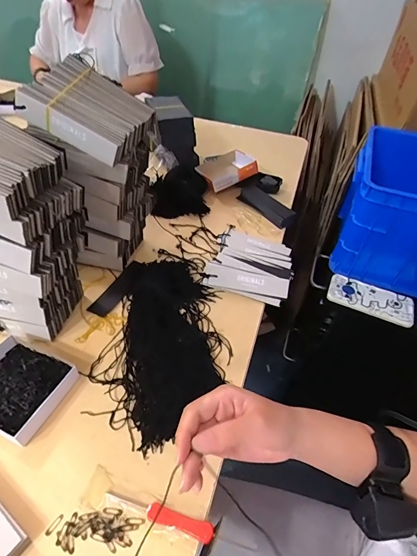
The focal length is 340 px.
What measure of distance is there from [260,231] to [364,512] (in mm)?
463

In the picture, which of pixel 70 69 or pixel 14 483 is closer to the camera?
pixel 14 483

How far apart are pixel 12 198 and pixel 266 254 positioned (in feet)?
1.329

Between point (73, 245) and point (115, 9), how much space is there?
115.3 cm

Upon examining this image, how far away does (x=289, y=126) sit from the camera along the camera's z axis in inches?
87.16

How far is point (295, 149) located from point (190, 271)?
588mm

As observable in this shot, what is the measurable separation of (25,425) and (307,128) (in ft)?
4.301

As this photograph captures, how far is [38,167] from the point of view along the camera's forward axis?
330 millimetres

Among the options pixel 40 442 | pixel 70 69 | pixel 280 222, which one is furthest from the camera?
pixel 280 222

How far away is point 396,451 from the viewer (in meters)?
0.332

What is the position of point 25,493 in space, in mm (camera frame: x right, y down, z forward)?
(-183, 216, 338)

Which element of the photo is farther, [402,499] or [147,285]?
[147,285]

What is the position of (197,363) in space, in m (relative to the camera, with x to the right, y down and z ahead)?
(-0.014, 0.112, 0.440)

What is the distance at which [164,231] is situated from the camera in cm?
64.3

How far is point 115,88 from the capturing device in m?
0.441

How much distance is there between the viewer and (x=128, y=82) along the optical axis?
1.243 metres

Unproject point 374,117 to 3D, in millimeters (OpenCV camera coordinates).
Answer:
(636, -617, 1294)

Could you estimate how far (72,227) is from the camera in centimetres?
40.7

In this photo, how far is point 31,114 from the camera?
15.67 inches

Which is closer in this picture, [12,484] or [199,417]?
[199,417]

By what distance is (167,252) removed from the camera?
0.593 metres

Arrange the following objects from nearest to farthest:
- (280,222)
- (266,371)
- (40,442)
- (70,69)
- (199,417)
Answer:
(199,417) < (40,442) < (70,69) < (280,222) < (266,371)

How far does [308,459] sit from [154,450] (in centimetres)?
16.3
